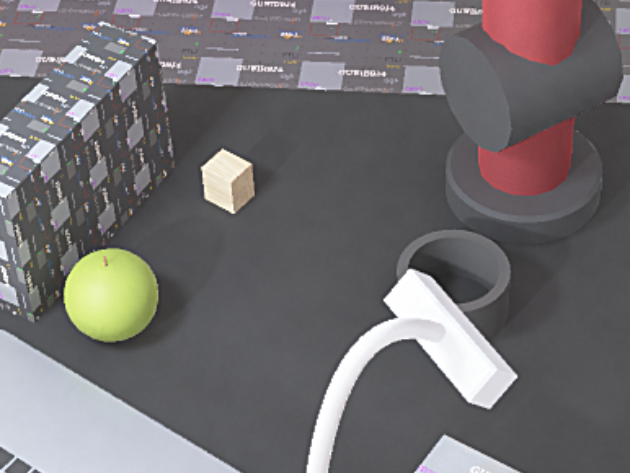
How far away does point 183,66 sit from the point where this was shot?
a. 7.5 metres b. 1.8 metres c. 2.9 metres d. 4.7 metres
c
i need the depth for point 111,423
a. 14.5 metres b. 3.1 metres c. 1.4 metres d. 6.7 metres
c
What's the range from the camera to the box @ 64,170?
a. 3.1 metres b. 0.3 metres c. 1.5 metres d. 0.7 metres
c
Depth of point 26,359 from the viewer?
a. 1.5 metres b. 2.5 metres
a
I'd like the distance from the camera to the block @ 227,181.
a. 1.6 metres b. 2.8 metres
a
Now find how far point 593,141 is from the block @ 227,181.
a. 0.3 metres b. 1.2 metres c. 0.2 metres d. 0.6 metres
a
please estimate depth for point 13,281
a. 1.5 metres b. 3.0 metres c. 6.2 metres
a
